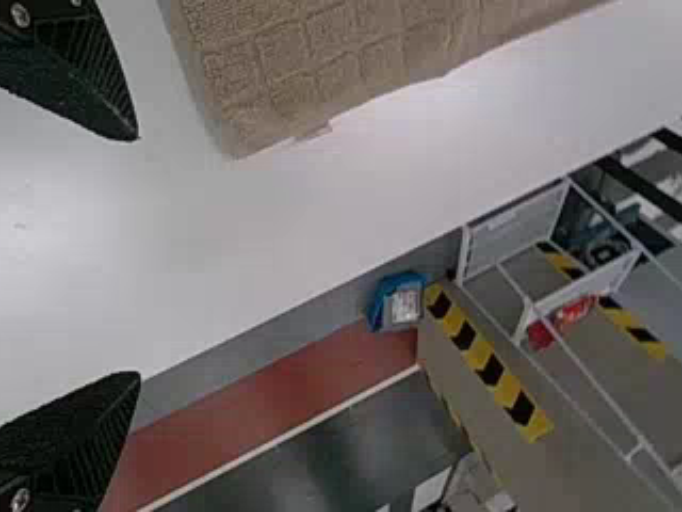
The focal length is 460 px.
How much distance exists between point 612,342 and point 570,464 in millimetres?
596

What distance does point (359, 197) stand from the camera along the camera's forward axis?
1.190ft

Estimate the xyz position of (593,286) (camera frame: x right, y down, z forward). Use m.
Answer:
(1.014, 0.124, 1.895)

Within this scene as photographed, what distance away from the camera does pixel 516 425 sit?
1.919 m

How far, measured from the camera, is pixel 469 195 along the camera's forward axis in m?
0.431

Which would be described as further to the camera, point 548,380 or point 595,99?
point 548,380

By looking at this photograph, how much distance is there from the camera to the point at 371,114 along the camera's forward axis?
0.312 metres

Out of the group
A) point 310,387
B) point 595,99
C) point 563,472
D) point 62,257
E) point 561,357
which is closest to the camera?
point 62,257

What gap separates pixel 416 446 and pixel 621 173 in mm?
3181

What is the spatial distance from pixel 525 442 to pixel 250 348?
3.949 ft

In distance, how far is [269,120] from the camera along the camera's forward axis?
0.889 feet

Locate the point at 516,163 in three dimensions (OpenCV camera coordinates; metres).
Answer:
(0.161, -0.085, 0.431)

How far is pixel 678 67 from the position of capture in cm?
44.9

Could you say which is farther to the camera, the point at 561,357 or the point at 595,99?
the point at 561,357

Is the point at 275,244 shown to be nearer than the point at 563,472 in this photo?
Yes

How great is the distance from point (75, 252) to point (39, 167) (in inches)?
2.47

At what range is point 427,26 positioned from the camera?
0.911ft

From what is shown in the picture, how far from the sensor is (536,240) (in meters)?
2.288

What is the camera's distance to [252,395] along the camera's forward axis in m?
2.268

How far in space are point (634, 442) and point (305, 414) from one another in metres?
1.632

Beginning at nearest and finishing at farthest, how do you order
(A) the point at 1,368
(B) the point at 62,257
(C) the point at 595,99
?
(B) the point at 62,257 < (A) the point at 1,368 < (C) the point at 595,99

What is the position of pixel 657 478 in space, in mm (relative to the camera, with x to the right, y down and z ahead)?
(1145, 808, 1714)

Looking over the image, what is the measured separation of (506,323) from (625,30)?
1871 mm
